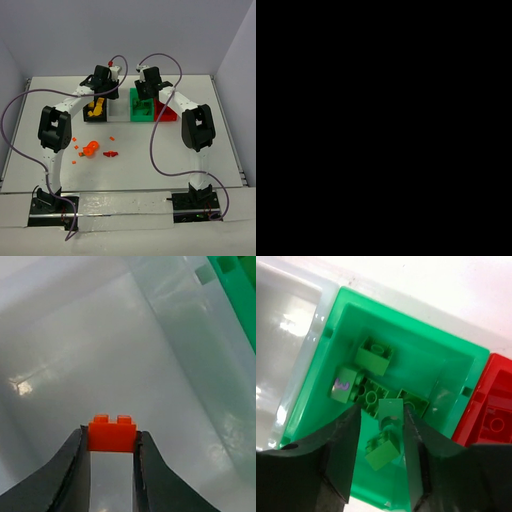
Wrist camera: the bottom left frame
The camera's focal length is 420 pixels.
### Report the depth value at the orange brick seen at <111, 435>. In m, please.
0.136 meters.

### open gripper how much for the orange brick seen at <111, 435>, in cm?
1.0 centimeters.

